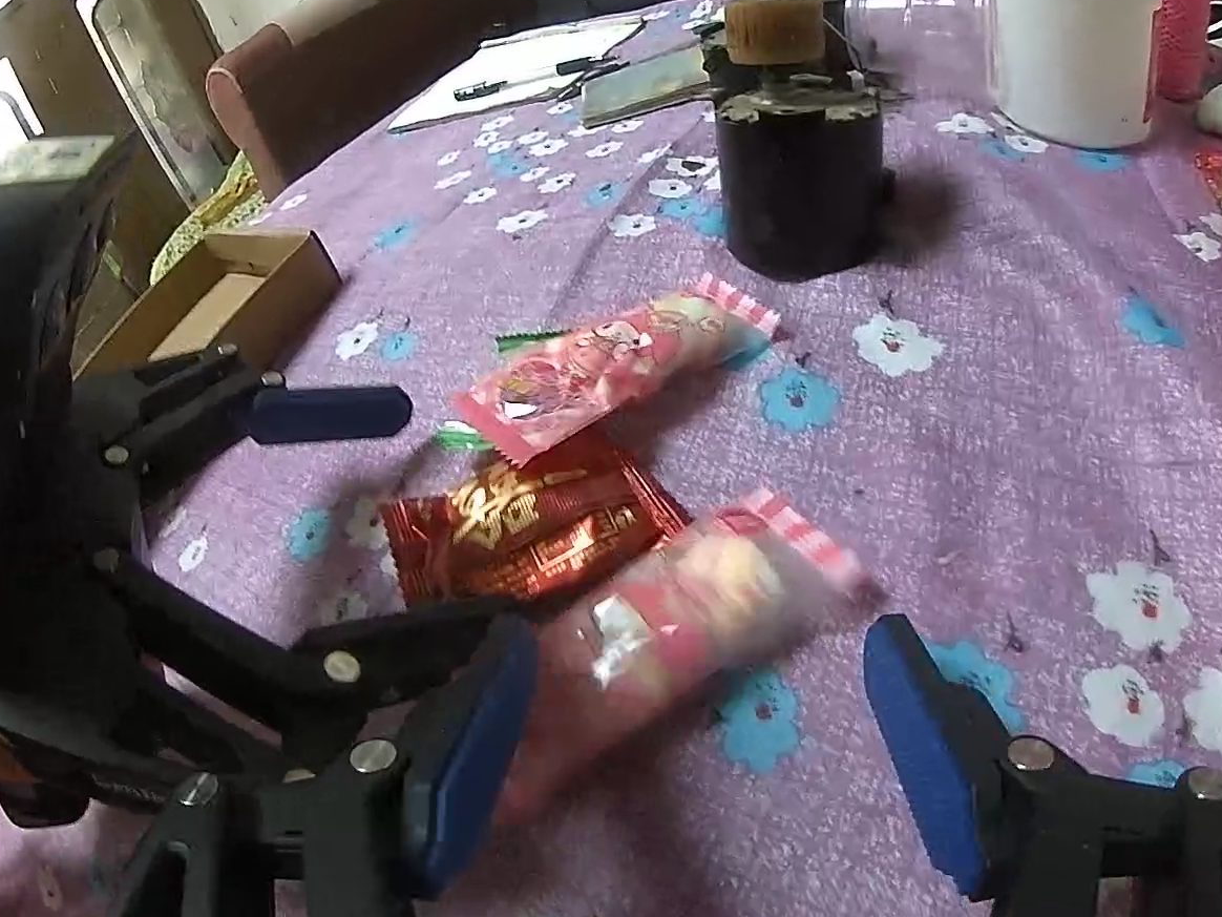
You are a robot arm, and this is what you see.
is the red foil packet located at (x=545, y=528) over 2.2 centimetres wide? Yes
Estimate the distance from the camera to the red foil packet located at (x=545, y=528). About 15.6 centimetres
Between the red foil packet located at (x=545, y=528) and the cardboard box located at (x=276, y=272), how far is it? About 23.2 centimetres
